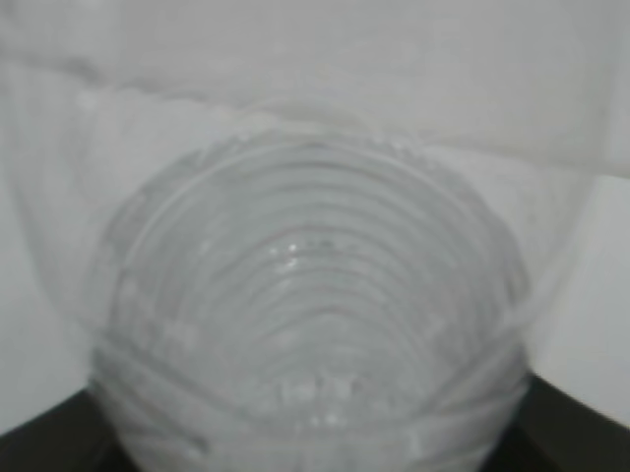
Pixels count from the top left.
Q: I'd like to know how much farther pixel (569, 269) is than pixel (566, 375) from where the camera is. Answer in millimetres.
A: 57 mm.
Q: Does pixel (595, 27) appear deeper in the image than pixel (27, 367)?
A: Yes.
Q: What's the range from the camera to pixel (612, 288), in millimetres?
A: 283 mm.
